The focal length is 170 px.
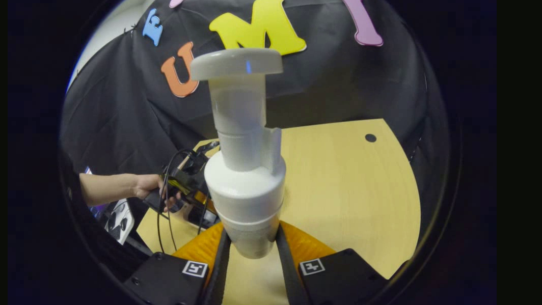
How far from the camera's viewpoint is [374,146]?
543 mm

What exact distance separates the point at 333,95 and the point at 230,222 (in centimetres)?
74.9

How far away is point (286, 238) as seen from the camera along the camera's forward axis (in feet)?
0.365

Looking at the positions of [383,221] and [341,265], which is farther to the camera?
[383,221]

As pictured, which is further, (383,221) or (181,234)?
(181,234)

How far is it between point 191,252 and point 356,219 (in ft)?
1.387

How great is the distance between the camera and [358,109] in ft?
2.293

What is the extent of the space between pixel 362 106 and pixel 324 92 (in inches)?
7.96

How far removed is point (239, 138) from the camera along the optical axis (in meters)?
0.068

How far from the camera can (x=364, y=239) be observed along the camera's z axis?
1.038ft

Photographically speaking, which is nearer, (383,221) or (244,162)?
(244,162)

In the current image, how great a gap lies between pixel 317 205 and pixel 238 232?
40.7 cm

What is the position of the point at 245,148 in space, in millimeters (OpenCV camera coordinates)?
(-11, -2, 70)

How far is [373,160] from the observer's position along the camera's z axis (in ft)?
1.626

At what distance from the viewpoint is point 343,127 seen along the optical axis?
0.692 m

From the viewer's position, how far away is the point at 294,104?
0.759 meters

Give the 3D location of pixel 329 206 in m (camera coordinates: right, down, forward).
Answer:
(0.171, 0.171, 0.435)

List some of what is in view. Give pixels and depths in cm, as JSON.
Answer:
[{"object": "pump bottle", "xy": [244, 166], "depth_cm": 7.5}, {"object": "worktop", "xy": [344, 186], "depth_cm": 46.7}]
